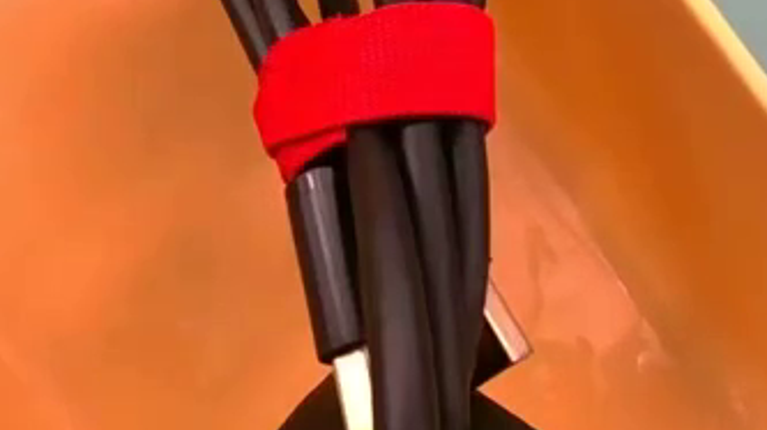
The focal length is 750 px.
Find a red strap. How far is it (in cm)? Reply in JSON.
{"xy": [371, 79], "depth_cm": 7.8}
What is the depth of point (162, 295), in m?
0.150
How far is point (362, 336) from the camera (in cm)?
8.1
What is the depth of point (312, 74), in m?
0.080
